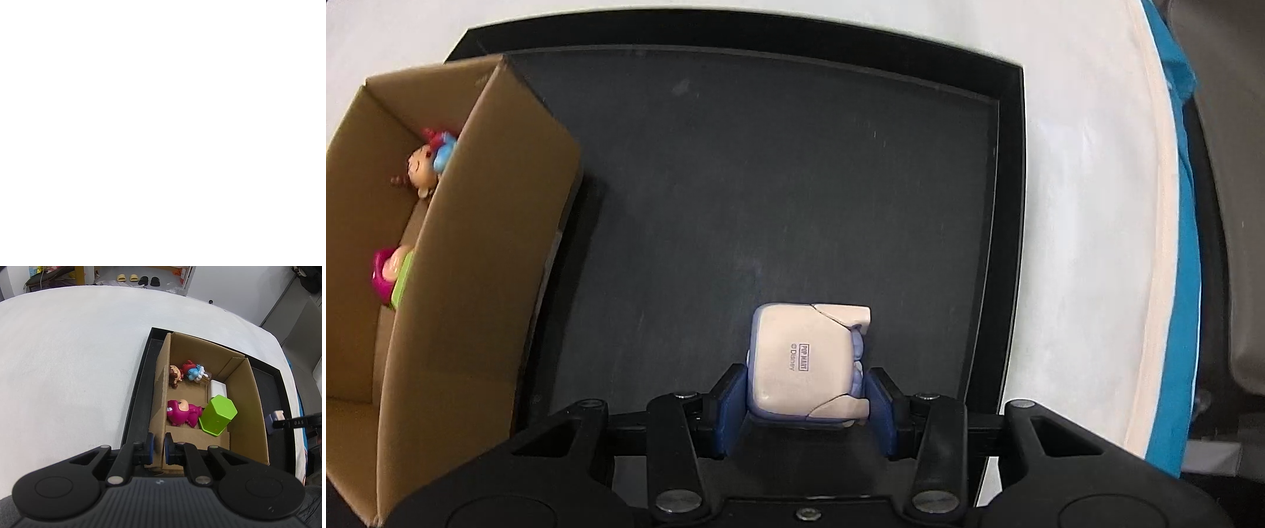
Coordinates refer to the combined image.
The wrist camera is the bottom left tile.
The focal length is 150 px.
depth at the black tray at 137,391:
27.5 cm.
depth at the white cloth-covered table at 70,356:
28.9 cm.
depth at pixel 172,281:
156.0 cm.
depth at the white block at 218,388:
27.2 cm.
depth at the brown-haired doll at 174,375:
25.0 cm.
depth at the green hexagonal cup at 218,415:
21.2 cm.
